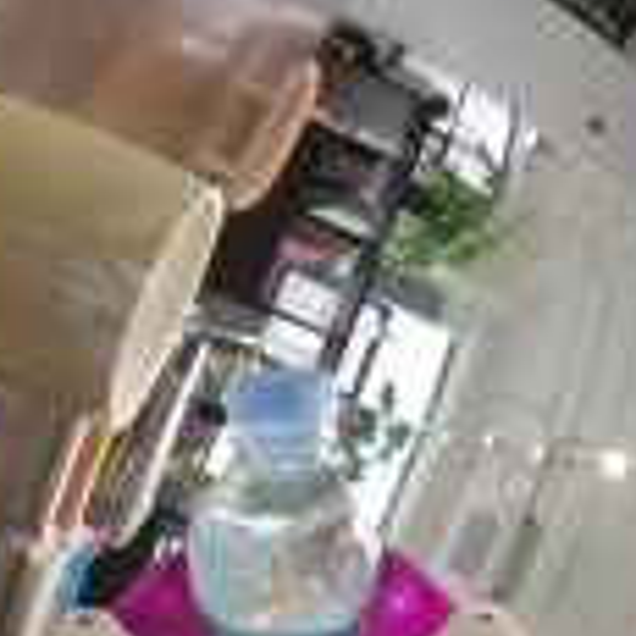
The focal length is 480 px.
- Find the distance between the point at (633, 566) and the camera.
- 269.4 centimetres
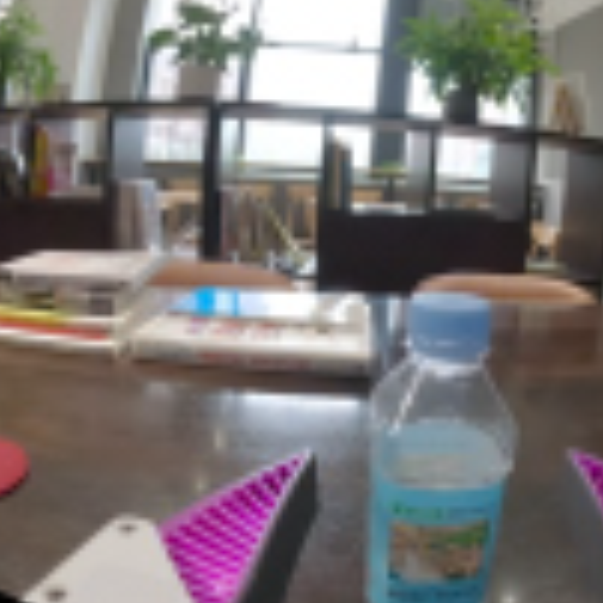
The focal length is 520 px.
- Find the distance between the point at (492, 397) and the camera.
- 19.4 centimetres
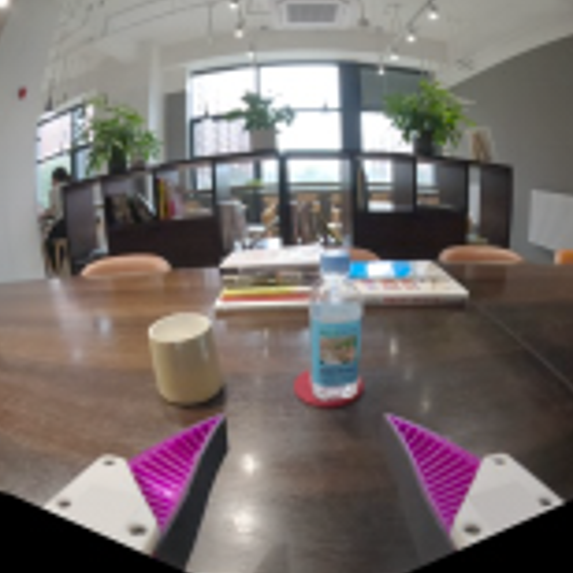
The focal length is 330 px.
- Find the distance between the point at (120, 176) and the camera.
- 170.8 centimetres
